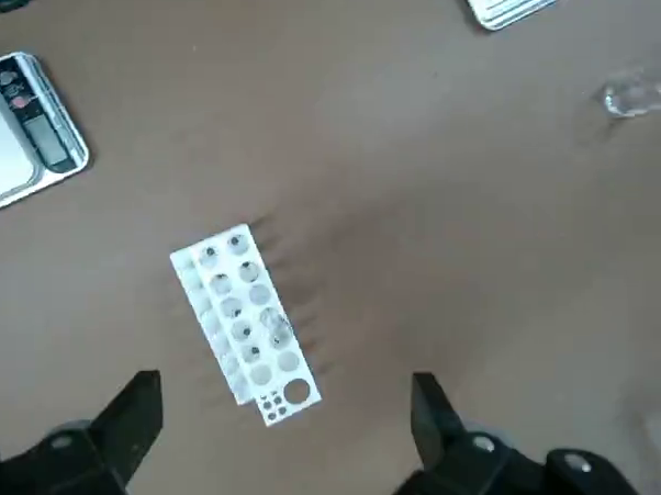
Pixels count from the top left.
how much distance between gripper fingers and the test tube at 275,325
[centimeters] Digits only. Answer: 33
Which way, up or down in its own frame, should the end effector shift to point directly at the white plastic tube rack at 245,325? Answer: down
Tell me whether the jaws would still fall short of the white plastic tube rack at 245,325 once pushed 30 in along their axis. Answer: nope
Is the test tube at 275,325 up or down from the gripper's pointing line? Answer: down
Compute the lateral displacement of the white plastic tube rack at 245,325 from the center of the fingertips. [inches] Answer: left: 3
